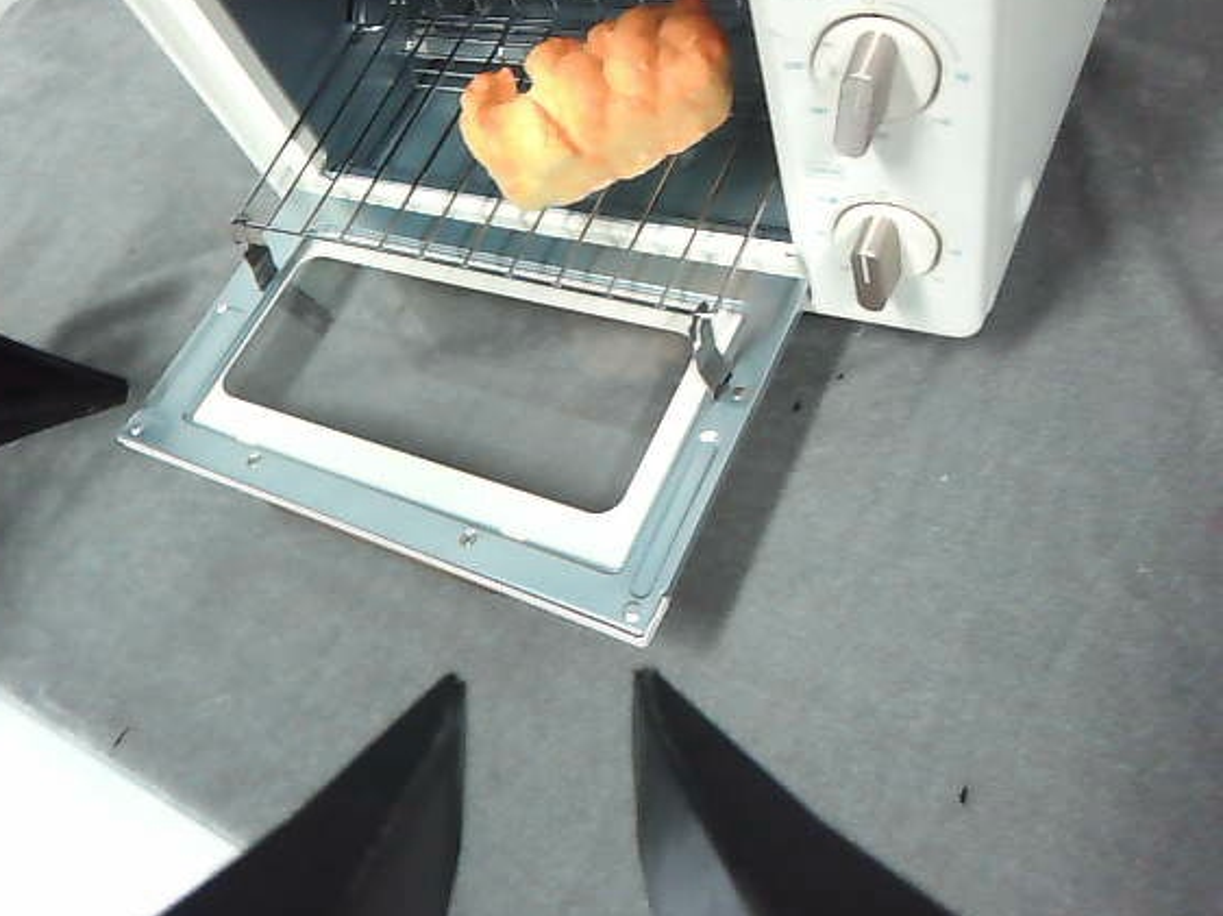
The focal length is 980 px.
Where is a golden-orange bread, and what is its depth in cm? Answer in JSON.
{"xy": [636, 92], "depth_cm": 36.4}
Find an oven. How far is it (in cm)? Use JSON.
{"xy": [510, 394], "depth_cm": 46.8}
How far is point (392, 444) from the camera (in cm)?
47.6
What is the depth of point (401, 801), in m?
0.088
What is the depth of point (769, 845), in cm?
8.0
